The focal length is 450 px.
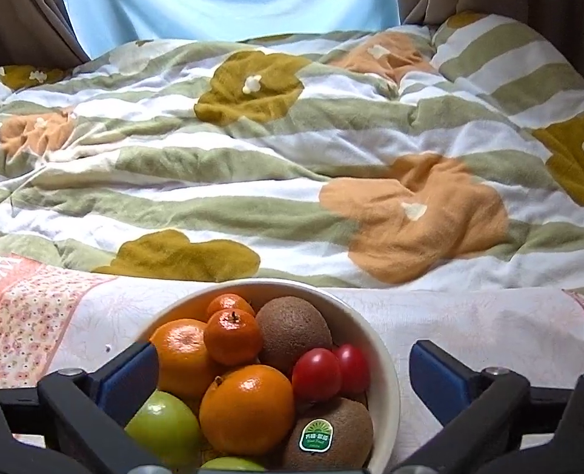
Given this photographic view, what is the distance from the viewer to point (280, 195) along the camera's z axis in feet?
2.317

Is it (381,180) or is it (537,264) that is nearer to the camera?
(537,264)

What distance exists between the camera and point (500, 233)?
59.7cm

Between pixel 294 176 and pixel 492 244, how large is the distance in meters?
0.343

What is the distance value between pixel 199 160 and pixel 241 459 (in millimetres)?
656

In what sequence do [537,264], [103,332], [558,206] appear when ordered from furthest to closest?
1. [558,206]
2. [537,264]
3. [103,332]

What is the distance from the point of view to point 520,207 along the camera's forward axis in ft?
2.022

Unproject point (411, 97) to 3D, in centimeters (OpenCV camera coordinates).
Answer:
(22.8, -26.5, 81.2)

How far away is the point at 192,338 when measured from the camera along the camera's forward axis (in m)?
0.292

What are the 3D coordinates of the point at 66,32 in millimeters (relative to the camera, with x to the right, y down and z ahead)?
(-794, -730, 1343)

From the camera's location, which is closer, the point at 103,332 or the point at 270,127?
the point at 103,332

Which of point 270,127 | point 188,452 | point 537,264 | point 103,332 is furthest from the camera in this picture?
point 270,127

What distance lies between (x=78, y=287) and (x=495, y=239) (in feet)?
1.763

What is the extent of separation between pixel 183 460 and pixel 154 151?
704 millimetres

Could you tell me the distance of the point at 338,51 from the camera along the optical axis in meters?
1.071

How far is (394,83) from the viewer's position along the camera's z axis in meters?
0.916

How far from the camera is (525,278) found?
54.3cm

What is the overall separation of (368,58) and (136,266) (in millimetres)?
693

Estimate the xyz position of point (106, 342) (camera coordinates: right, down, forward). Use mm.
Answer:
(-159, 91, 360)

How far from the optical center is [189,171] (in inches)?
31.97

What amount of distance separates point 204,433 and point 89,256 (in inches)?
21.23

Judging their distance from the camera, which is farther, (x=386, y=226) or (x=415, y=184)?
(x=415, y=184)

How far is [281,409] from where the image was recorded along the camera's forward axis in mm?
246
